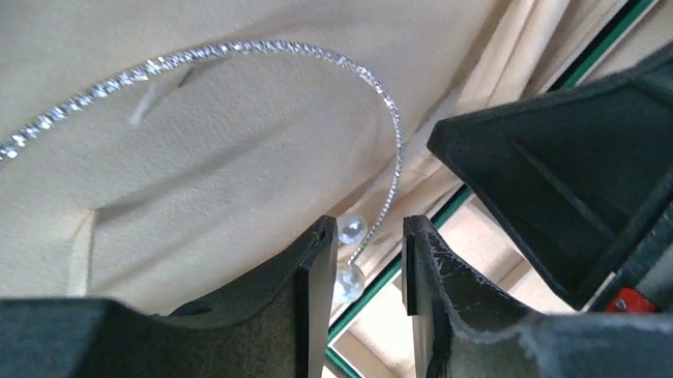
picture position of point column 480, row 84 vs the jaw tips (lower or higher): higher
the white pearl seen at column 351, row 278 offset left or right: 11 millimeters to the left
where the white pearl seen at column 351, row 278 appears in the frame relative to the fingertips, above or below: below
